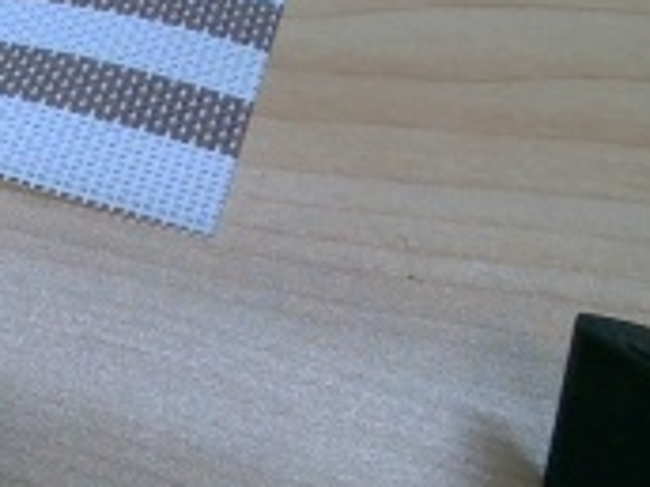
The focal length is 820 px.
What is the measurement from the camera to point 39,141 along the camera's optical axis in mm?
120

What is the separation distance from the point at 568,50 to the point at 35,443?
4.25 inches

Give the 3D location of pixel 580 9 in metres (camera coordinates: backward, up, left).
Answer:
(-0.157, 0.040, -0.042)

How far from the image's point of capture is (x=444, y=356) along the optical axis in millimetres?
114

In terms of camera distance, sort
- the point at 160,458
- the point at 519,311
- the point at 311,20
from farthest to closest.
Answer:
the point at 311,20 → the point at 519,311 → the point at 160,458

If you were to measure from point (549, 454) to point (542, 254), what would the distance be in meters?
0.031

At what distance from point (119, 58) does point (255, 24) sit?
24mm

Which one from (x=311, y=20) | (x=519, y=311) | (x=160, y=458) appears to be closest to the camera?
(x=160, y=458)

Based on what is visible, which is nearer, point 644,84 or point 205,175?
point 205,175

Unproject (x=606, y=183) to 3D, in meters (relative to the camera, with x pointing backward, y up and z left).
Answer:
(-0.136, 0.009, -0.041)

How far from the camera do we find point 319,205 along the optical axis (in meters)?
0.124

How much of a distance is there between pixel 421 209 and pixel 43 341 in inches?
2.29

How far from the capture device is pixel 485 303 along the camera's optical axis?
12.0 cm

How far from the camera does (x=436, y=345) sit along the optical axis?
0.378 ft

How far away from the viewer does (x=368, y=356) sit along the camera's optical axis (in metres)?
0.112

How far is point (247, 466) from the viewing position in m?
0.100

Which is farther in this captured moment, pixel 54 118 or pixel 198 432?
pixel 54 118

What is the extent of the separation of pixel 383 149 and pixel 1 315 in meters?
0.063

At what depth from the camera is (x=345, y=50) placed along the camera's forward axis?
0.465 feet

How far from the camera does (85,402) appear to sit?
0.100m

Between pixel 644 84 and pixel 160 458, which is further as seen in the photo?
pixel 644 84

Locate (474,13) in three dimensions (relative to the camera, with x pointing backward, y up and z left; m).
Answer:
(-0.152, 0.039, -0.024)

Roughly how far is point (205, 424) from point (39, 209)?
0.131 ft
